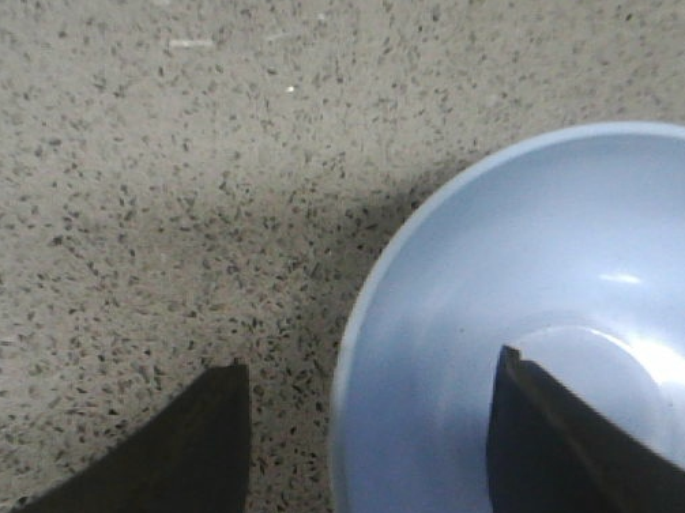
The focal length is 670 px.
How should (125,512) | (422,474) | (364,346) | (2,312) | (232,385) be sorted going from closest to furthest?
(125,512) → (232,385) → (364,346) → (422,474) → (2,312)

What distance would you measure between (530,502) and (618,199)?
92mm

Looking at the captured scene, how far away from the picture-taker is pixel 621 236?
0.175 m

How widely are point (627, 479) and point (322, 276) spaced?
0.124 m

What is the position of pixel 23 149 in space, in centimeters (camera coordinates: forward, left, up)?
(20.0, 9.3, 3.1)

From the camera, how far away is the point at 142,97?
204 mm

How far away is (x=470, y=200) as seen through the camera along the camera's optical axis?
5.82 inches

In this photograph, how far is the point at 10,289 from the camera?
191 mm

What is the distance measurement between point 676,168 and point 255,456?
0.421 ft

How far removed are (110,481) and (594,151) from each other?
0.391ft

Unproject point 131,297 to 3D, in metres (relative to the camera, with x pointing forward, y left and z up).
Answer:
(0.191, 0.059, -0.011)

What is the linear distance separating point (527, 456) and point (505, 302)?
0.090 meters

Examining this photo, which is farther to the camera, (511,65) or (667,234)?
(511,65)

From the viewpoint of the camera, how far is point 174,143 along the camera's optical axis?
201mm

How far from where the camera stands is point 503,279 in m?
0.182

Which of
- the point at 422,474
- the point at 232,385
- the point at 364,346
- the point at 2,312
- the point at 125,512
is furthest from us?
the point at 2,312

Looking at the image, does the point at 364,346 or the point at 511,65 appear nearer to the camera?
the point at 364,346

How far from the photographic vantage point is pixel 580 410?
9.5 centimetres

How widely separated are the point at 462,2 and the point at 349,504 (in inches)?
6.23

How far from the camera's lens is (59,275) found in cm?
19.2

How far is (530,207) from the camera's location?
16.4cm

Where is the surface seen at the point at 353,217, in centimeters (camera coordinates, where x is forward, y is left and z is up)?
(19.7, -0.3, 1.2)

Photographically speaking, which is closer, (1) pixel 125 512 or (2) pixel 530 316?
(1) pixel 125 512
